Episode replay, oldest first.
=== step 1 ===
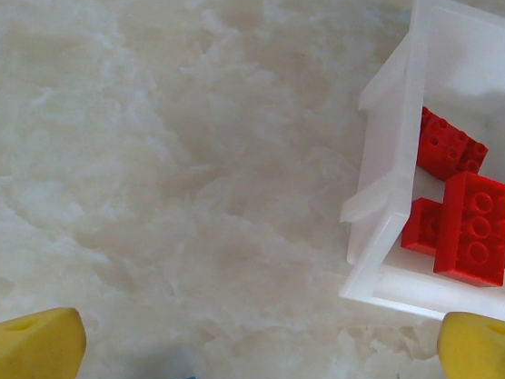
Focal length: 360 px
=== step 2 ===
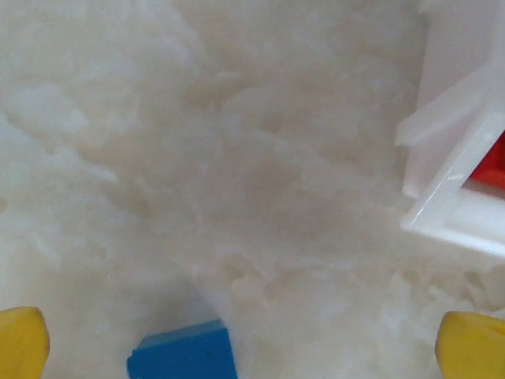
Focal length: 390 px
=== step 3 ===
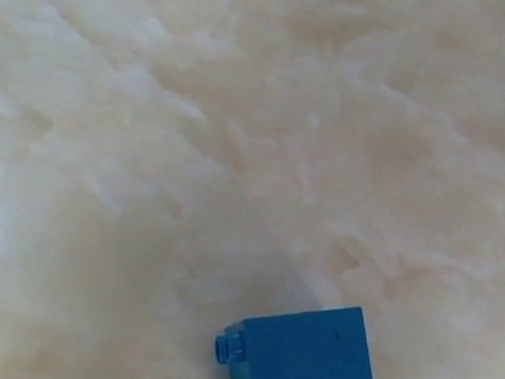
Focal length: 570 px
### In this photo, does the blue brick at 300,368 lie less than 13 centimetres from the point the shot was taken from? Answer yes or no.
No.

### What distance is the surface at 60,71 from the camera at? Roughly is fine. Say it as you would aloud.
Twenty-one centimetres.

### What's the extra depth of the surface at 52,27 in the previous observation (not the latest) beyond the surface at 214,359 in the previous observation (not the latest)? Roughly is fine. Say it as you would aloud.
Five centimetres.

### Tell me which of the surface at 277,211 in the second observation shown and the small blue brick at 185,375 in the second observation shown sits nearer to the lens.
The small blue brick at 185,375 in the second observation shown.

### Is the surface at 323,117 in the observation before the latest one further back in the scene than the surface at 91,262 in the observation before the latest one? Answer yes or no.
Yes.

